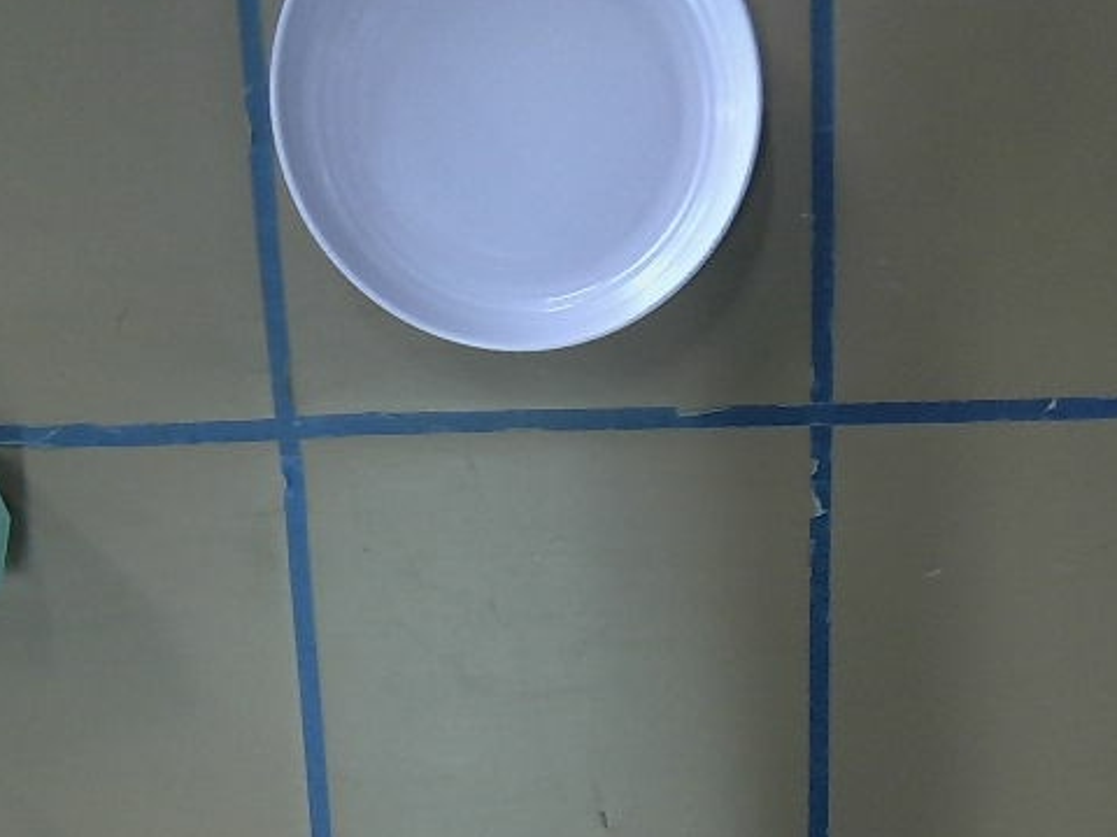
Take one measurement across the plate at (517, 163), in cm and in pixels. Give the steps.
Physical size ≈ 19.2 cm
Edge pixels: (285, 170), (750, 170)
Apparent size = 750 − 285 = 465 px
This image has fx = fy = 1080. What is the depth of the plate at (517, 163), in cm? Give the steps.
Distance from the camera = focal length × physical size / apparent size = 1080 × 19.2 / 465 = 44.6 cm
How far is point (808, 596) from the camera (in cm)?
50.1
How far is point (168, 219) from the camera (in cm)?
47.7
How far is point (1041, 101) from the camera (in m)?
0.458
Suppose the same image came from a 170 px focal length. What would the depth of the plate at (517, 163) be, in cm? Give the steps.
Distance from the camera = focal length × physical size / apparent size = 170 × 19.2 / 465 = 7.0 cm
